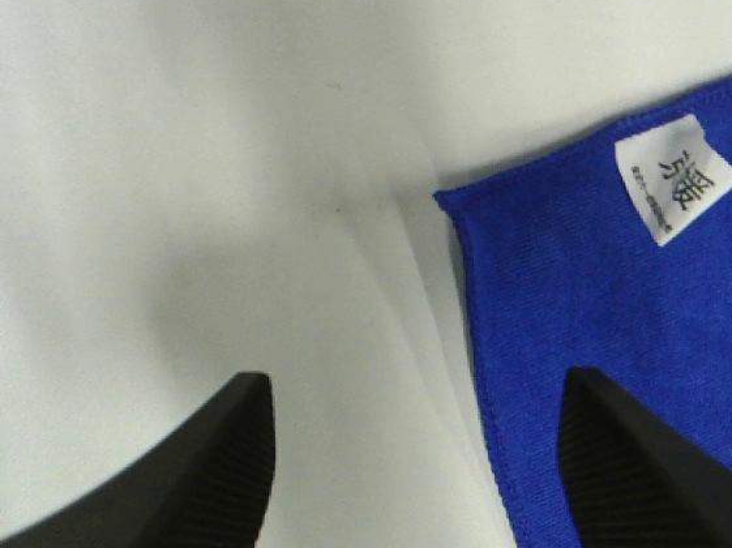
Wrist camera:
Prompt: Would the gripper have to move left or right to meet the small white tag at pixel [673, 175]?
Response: From what I can see, right.

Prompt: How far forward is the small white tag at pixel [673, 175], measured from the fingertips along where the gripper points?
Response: 8.0 cm from the fingertips.

